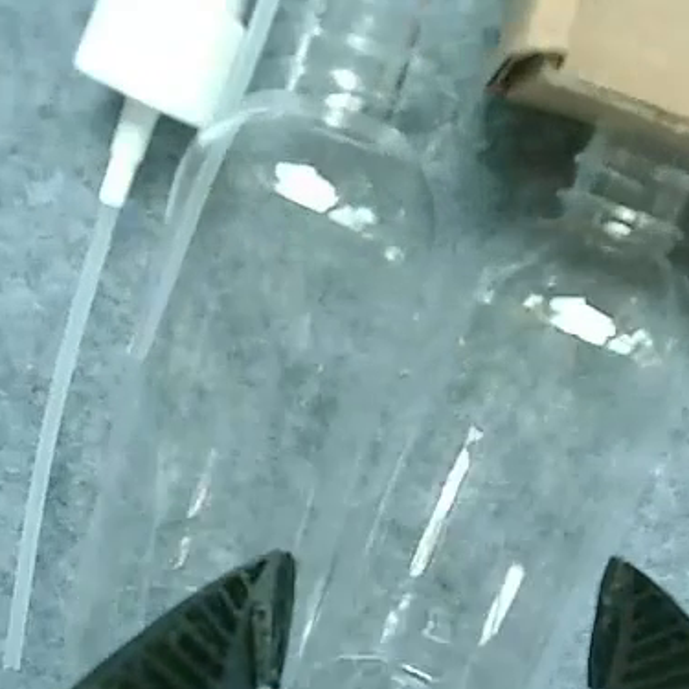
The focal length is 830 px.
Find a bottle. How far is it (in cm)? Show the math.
Position in the image: (496, 519)
Edge pixels: (420, 422), (624, 522)
Apparent span = √((624 − 420)² + (522 − 422)²) = 227 px
Real span ≈ 4.5 cm
Depth = focal length × real span / apparent span = 830 × 4.5 / 227 = 16.5 cm
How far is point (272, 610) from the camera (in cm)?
11.6
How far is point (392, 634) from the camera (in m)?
0.171
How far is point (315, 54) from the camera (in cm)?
14.0
